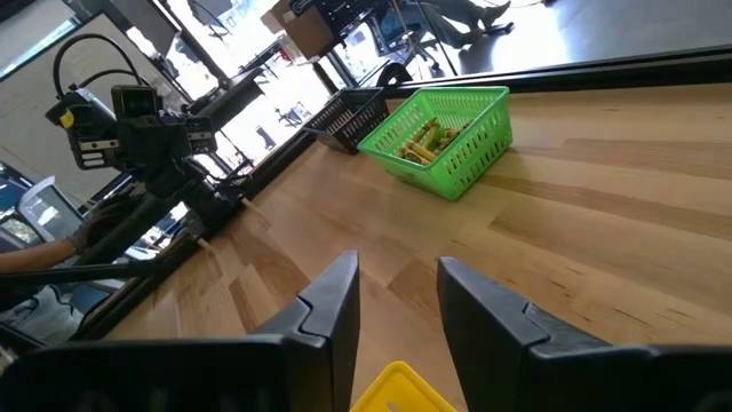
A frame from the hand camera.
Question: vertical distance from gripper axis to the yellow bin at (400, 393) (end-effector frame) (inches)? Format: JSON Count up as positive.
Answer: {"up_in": -3.8}

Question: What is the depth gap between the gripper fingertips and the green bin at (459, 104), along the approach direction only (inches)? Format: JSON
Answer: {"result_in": 12.7}

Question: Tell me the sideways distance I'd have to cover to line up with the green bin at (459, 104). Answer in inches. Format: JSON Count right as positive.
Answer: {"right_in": 3.3}

